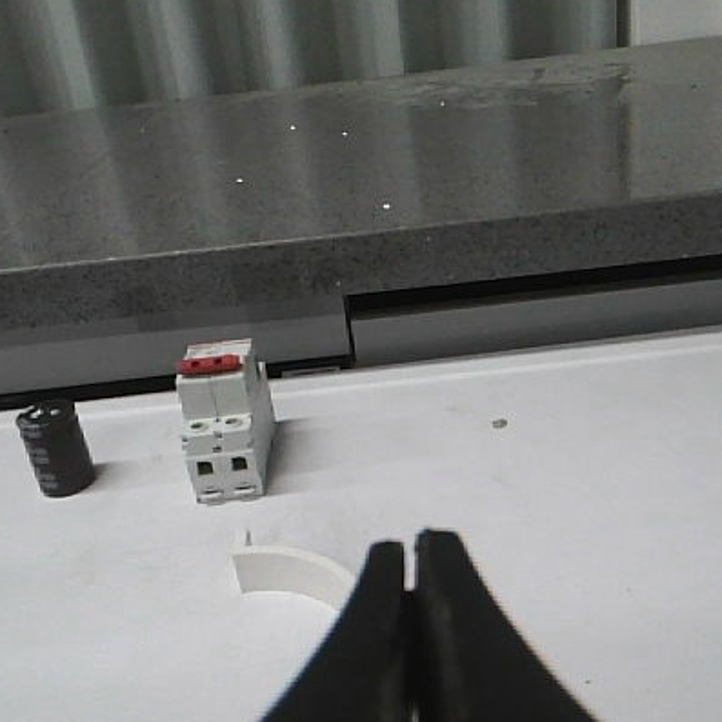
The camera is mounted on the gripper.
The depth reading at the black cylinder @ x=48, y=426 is 474mm.
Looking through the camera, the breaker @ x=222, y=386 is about 456mm away.
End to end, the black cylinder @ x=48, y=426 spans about 52mm.
